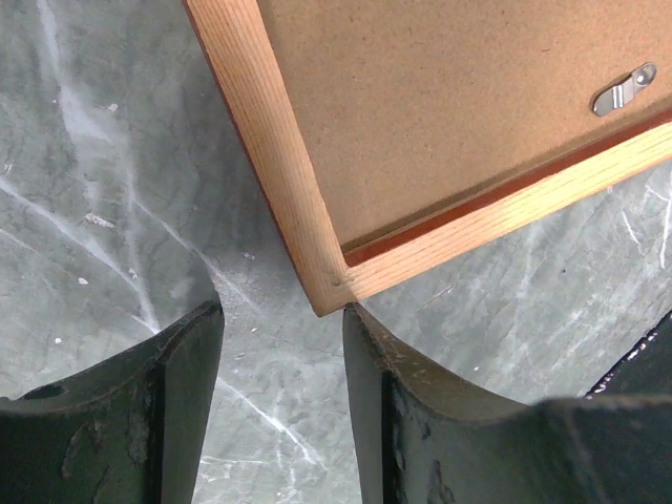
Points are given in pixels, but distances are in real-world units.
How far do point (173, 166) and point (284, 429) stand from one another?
11.8cm

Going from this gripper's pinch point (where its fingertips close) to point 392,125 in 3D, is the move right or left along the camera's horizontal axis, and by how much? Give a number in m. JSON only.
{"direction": "right", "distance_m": 0.036}

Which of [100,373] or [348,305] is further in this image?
[348,305]

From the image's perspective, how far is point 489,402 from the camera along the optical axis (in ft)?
0.231

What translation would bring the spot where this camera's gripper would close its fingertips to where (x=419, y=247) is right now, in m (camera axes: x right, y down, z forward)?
(0.046, -0.020, 0.000)

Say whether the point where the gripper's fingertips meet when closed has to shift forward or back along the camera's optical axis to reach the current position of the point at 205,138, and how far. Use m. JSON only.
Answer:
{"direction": "back", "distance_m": 0.025}

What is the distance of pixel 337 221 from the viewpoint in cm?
14.4

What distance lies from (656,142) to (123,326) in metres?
0.186

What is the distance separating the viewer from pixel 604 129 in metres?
0.160

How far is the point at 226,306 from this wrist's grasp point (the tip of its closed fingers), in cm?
1.8

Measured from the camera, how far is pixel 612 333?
0.232 m

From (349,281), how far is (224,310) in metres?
0.043

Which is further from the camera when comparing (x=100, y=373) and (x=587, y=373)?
(x=587, y=373)

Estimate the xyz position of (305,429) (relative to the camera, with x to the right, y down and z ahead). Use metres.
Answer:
(-0.013, 0.075, 0.190)

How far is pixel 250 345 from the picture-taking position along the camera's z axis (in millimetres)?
160

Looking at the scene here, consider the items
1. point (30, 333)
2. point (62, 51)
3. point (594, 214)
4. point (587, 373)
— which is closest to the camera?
point (62, 51)

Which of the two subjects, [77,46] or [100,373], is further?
[77,46]

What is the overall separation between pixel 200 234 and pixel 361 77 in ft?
0.214

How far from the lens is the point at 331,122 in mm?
129

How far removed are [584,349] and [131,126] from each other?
224 millimetres

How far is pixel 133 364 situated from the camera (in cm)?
8.6

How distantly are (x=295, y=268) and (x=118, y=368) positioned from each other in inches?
2.56

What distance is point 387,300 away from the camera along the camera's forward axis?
17.3cm

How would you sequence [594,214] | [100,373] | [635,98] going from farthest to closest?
[594,214], [635,98], [100,373]

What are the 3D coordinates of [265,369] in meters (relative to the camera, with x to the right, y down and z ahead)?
(-0.027, 0.044, 0.167)

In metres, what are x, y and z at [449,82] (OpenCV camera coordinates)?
(0.033, -0.049, 0.135)

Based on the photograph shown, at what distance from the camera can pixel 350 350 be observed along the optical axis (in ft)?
0.418
